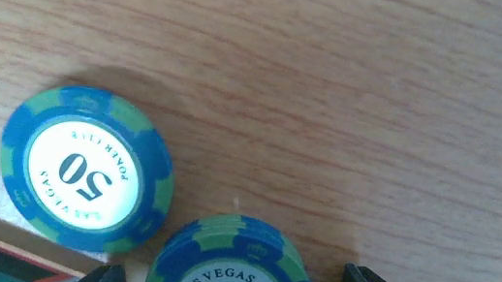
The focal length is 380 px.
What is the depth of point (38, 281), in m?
0.092
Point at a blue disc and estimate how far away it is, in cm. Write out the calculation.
Pixel: (87, 167)
Opposite edges: (1, 169), (172, 169)
Size in the image = 172 - 1 = 171 px
Real size ~ 3.8 cm
Distance = focal length * real size / size in the image = 380 * 3.8 / 171 = 8.4 cm
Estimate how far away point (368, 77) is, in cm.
8.3
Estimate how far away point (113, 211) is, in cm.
8.5
